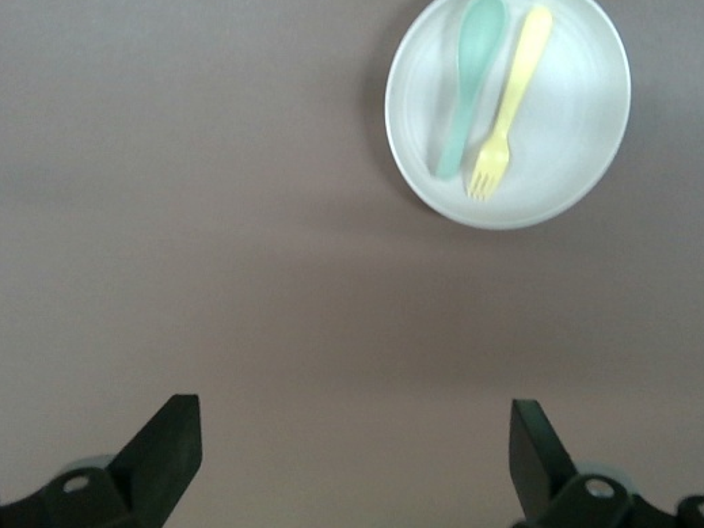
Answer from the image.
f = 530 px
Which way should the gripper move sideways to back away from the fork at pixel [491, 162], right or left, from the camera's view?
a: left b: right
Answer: a
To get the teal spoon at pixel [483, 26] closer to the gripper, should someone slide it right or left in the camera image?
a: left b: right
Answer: a
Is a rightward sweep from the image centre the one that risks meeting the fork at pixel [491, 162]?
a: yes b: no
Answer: a
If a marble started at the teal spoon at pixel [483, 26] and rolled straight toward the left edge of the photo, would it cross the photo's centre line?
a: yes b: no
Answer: a
